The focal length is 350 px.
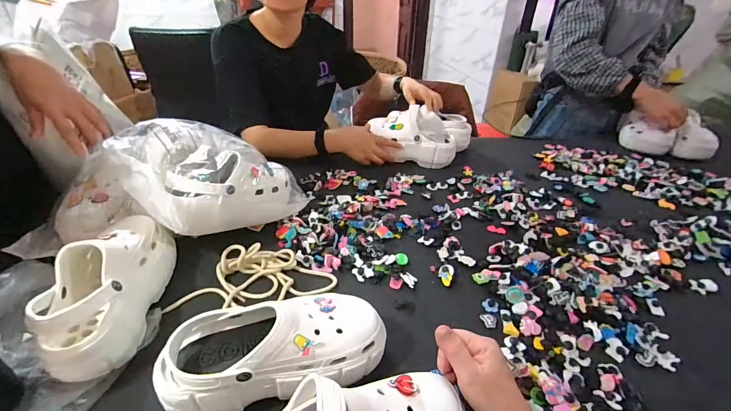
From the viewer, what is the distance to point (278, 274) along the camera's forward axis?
1.875 feet

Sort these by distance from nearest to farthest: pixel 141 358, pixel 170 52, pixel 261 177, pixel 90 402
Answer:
pixel 90 402, pixel 141 358, pixel 261 177, pixel 170 52

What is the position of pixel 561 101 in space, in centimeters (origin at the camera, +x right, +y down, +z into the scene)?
(66.5, -35.2, 117.7)

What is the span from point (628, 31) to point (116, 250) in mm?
1429

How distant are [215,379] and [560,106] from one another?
1265mm

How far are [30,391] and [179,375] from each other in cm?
22.1

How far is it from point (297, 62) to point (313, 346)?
38.07 inches

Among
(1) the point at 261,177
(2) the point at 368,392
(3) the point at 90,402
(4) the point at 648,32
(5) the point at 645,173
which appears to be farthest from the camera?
(4) the point at 648,32

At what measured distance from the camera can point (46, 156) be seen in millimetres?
631

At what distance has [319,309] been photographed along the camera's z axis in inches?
16.84

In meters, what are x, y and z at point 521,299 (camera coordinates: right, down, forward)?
(0.242, 0.145, 0.537)

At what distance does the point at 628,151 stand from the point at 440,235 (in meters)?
0.88

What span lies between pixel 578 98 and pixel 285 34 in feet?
3.05

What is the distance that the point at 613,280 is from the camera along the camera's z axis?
0.58 metres

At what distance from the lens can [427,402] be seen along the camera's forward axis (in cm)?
33.7

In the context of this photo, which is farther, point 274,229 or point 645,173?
point 645,173

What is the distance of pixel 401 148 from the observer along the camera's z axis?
0.92 m

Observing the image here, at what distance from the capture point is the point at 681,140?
3.518 ft

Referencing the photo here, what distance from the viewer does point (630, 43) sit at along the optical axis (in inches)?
41.81

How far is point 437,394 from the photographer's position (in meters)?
0.34

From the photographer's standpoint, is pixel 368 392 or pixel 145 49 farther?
pixel 145 49

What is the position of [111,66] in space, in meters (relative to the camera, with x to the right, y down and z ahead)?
(-1.681, -0.919, 2.294)

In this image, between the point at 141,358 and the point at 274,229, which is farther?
the point at 274,229
